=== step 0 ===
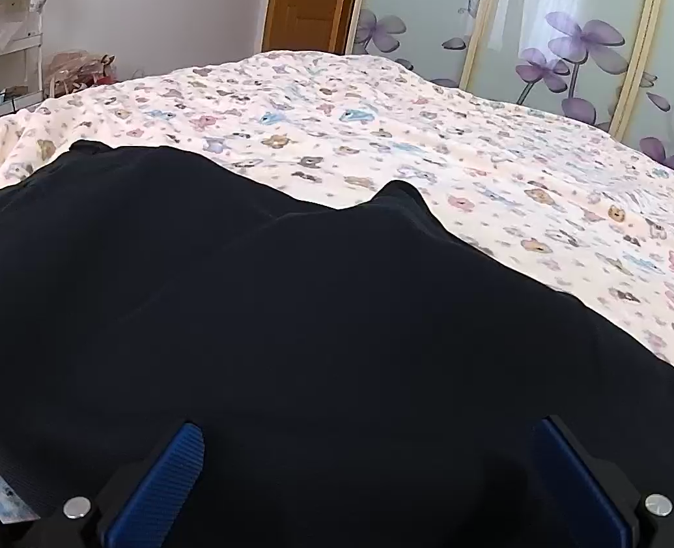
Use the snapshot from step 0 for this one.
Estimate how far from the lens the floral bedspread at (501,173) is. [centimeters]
Approximately 45.8 cm.
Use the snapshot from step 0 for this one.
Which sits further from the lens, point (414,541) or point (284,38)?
Point (284,38).
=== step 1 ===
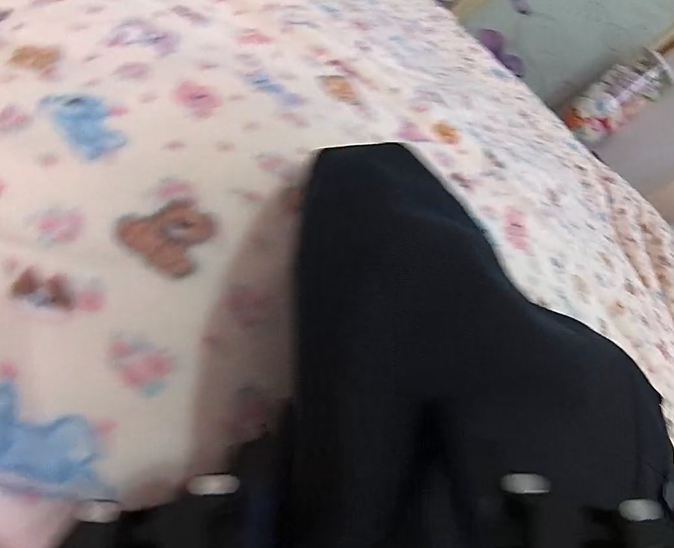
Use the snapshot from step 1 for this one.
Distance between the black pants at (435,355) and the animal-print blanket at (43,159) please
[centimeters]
Approximately 16.4 cm.
